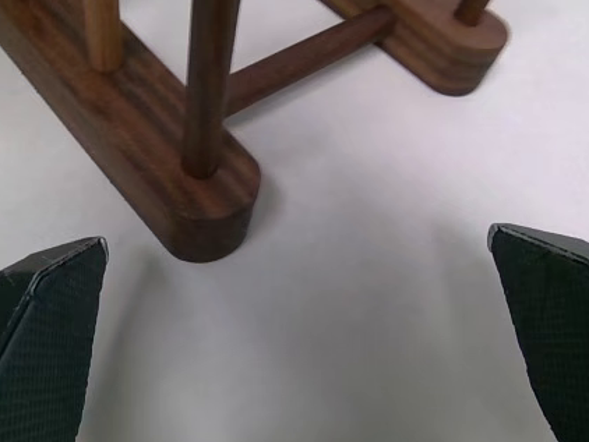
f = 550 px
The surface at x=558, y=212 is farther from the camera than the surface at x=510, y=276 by 5 cm.
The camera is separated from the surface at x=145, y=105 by 12 cm.
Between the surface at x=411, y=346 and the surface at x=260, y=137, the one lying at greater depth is the surface at x=260, y=137.
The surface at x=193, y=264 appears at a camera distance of 12 cm.
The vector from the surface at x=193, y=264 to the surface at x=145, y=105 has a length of 4 cm.
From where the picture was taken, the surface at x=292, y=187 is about 14 cm away.
